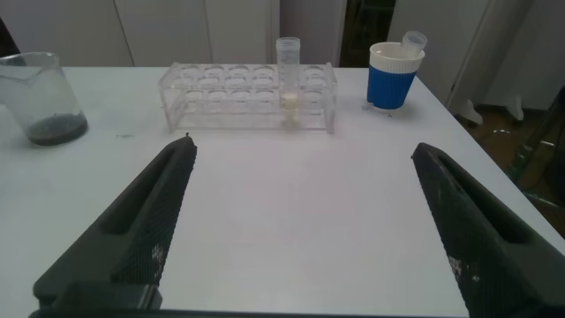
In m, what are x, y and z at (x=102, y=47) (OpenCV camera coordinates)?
(-0.815, -0.529, 1.305)

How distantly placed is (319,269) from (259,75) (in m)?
0.28

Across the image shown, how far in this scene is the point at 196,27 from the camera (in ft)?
4.22

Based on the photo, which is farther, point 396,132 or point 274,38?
point 274,38

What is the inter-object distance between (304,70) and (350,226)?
9.51 inches

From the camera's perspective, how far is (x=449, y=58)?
144.1 cm

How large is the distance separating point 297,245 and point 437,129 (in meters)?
0.29

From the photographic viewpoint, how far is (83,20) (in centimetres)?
121.2

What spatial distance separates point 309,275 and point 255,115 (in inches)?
10.00

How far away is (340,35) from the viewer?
45.87 inches

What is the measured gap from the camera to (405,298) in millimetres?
232

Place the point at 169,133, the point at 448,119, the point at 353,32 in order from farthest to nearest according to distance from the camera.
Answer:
the point at 353,32 → the point at 448,119 → the point at 169,133

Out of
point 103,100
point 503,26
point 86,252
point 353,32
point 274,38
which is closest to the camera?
point 86,252

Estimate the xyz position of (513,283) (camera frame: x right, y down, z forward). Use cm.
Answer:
(5.6, 2.9, 6.8)

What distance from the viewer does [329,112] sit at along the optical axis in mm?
399

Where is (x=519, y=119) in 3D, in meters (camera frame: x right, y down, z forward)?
(1.409, -0.252, 1.669)

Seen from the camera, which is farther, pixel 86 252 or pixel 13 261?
pixel 13 261

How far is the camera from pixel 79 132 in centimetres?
40.5

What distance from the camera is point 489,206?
0.09 m

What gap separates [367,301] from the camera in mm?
230

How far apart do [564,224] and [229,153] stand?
135.4cm

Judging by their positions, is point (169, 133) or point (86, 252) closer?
point (86, 252)
